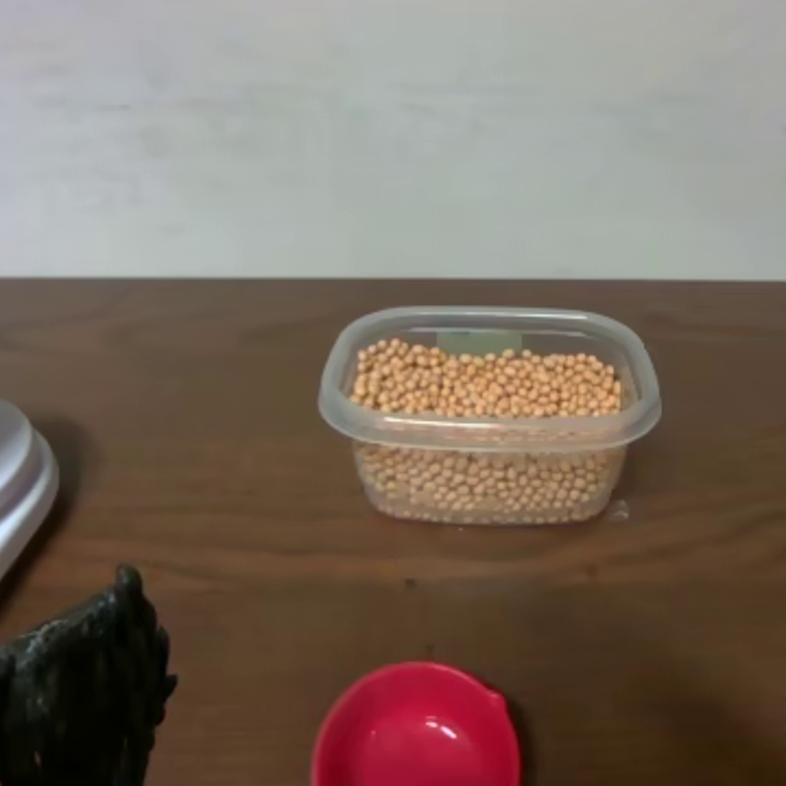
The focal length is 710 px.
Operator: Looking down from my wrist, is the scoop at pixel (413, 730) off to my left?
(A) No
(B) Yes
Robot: (B) Yes
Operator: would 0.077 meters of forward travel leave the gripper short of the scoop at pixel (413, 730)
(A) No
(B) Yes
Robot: (B) Yes
